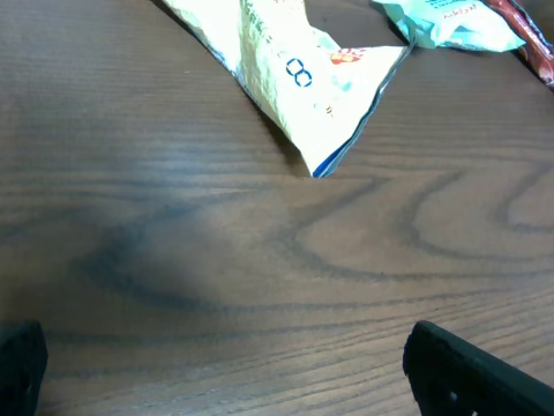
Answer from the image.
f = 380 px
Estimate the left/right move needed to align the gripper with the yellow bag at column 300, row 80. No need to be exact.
right 2 inches
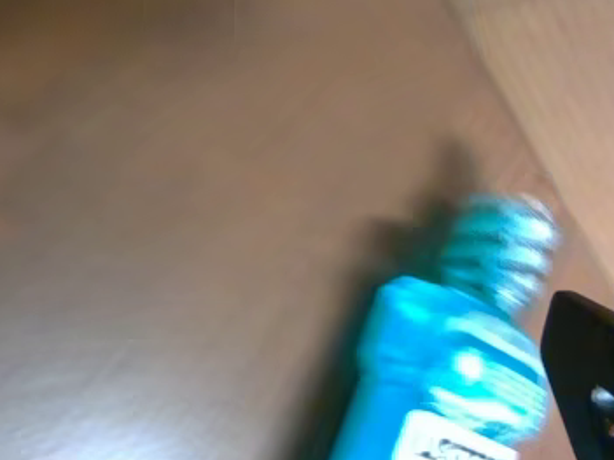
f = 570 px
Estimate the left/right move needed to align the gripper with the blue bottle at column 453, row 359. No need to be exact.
right 3 inches
